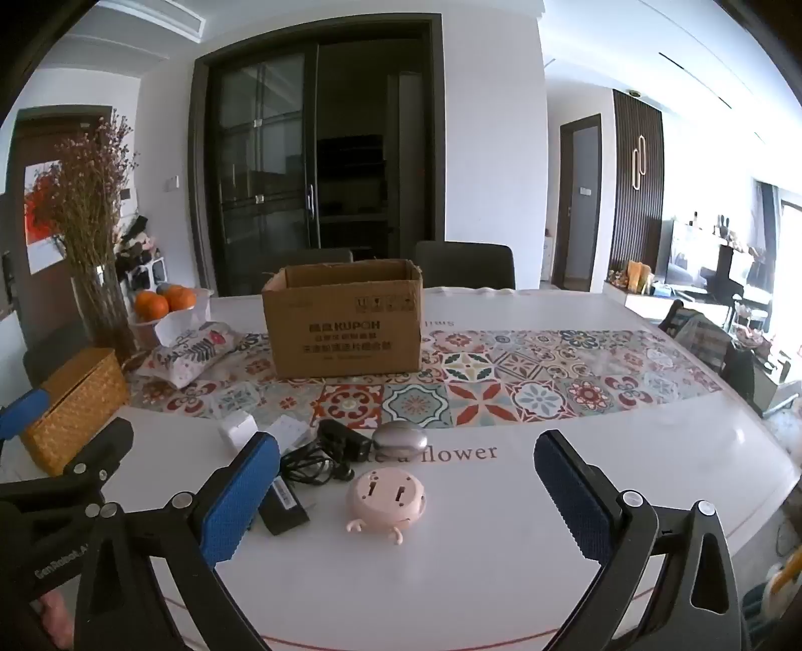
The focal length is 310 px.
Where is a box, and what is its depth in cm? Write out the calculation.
Position in the image: (346, 320)
Edges: (265, 323), (421, 315)
Apparent size = sqrt((421 - 265)^2 + (323 - 315)^2) = 156 px
True size ≈ 22.6 cm
Distance = focal length * true size / apparent size = 310 * 22.6 / 156 = 44.9 cm
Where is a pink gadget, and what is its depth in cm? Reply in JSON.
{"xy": [386, 496], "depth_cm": 24.5}
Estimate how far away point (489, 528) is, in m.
0.24
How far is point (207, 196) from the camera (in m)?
1.51
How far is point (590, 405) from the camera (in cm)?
39.5
